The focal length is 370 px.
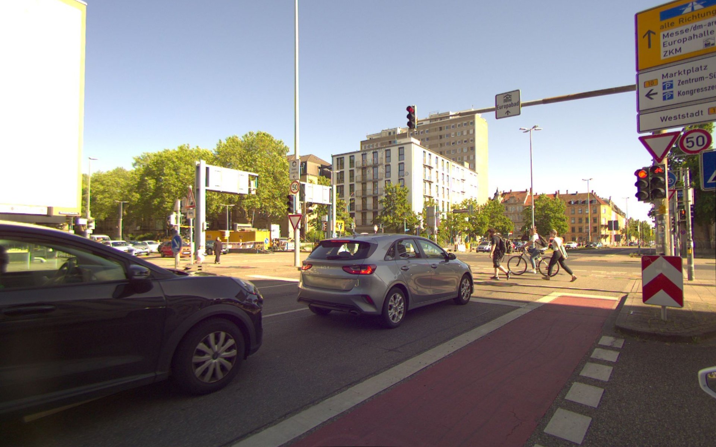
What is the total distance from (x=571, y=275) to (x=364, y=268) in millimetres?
9455

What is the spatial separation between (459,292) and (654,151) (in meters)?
6.40

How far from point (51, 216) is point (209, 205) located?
45.0 meters

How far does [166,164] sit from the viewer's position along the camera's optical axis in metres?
75.0

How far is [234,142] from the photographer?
63.6 metres

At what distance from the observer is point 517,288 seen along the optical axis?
9.89 m

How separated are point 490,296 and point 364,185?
207 feet

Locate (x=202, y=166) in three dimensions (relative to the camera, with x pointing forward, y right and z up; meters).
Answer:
(27.70, -11.93, 4.35)

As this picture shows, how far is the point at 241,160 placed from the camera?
2616 inches

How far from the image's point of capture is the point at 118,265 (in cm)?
300

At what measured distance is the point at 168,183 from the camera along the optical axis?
74.6m

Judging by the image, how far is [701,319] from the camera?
18.7 feet

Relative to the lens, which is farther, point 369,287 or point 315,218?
point 315,218

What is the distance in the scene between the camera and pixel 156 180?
75261 millimetres

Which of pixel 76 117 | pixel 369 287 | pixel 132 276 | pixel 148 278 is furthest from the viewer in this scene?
pixel 76 117

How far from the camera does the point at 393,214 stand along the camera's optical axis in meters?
60.9

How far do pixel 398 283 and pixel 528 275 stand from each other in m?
8.78

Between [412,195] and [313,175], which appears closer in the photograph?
[412,195]

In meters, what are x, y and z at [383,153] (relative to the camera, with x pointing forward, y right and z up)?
(68.71, 4.37, 13.05)

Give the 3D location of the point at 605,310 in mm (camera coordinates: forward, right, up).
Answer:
(7018, 4674, -1545)

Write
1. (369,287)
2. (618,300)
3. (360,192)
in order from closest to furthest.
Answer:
(369,287) → (618,300) → (360,192)

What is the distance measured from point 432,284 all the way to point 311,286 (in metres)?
2.25

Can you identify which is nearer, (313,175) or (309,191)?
(309,191)
